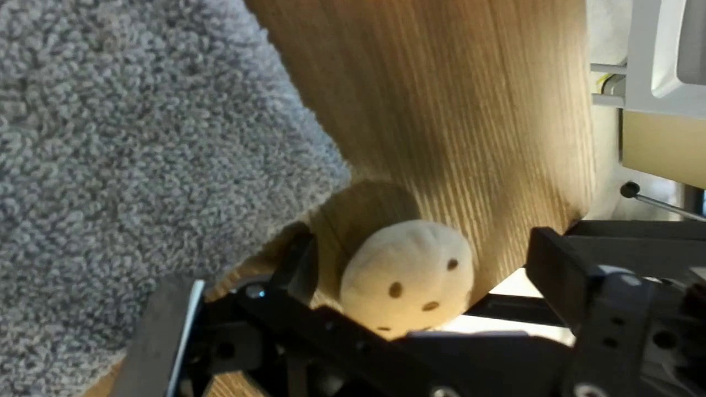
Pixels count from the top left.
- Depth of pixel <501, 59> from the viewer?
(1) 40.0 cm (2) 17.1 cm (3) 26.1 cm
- 2
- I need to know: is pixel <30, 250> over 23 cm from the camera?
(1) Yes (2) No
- 2
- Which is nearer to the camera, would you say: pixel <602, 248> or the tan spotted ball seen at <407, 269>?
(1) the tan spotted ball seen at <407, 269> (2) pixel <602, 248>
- 1
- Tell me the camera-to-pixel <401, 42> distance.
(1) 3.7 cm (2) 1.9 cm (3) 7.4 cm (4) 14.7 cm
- 4
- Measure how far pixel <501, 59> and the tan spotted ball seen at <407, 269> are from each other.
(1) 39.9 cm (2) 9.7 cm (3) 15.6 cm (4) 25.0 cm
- 2
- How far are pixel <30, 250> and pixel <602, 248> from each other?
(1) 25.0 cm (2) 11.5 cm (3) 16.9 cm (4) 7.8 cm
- 1
